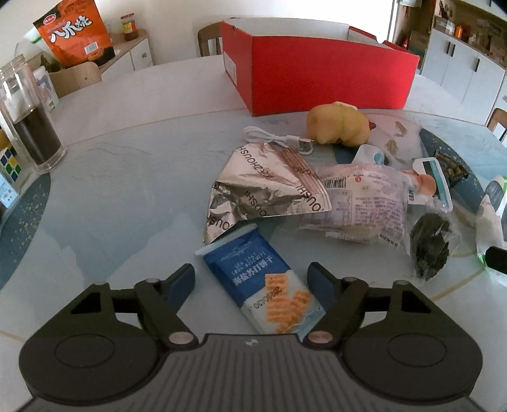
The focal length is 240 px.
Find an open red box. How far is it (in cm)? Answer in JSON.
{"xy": [317, 73], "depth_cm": 25.4}
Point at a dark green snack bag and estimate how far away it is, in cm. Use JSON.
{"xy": [431, 244], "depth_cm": 14.1}
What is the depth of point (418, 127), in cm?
29.6
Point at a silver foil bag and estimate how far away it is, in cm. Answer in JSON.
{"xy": [262, 187], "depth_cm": 16.1}
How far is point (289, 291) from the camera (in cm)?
14.2
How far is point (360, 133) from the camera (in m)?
0.227
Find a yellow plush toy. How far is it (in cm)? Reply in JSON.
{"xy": [339, 126], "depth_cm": 22.0}
